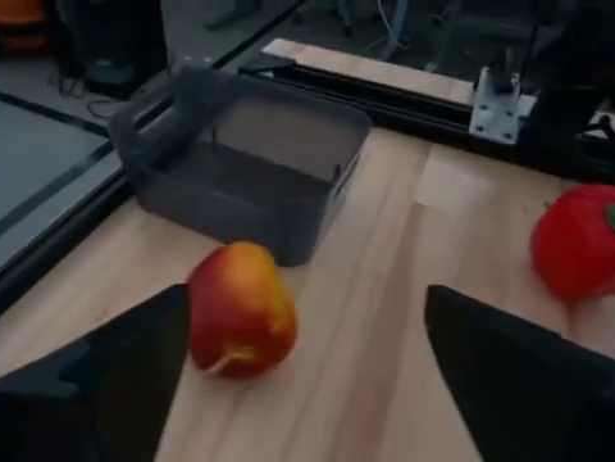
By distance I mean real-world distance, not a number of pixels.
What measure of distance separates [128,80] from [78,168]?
25.18 inches

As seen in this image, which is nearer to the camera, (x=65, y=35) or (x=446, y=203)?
(x=446, y=203)

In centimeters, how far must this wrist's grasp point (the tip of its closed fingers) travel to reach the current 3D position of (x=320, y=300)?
20.7

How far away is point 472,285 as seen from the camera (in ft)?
1.114

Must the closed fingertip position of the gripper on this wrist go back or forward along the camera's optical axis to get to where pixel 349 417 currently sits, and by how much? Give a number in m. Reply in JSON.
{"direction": "forward", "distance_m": 0.146}

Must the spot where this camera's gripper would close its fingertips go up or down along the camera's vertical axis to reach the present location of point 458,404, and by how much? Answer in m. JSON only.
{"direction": "down", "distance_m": 0.019}

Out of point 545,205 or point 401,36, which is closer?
point 545,205

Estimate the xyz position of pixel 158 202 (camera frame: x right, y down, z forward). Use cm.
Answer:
(-12.6, -2.4, 34.3)

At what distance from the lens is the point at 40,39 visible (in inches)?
84.01

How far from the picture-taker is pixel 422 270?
346mm

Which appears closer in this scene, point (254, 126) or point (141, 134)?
point (141, 134)

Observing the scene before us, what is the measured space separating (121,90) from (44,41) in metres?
0.600

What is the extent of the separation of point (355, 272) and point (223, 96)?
0.713ft

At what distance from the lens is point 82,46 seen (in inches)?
76.91

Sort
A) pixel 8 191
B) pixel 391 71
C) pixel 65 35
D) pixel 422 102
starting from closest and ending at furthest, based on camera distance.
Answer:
pixel 422 102
pixel 391 71
pixel 8 191
pixel 65 35

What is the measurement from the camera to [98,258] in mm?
320

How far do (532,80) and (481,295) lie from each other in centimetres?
25.0

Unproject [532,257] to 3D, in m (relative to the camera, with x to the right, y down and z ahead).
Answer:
(0.189, 0.022, 0.363)

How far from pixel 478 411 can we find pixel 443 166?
15.54 inches

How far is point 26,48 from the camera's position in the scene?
2178 mm

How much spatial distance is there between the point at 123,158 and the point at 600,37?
0.408 m

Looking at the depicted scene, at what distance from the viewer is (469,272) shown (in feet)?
1.146

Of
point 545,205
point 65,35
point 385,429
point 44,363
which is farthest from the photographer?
point 65,35

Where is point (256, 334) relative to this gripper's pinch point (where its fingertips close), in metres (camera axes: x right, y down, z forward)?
(-0.029, 0.034, 0.105)

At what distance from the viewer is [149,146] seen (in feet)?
1.161

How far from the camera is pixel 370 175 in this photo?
16.92 inches

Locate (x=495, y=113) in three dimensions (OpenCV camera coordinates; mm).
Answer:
(214, -134, 491)
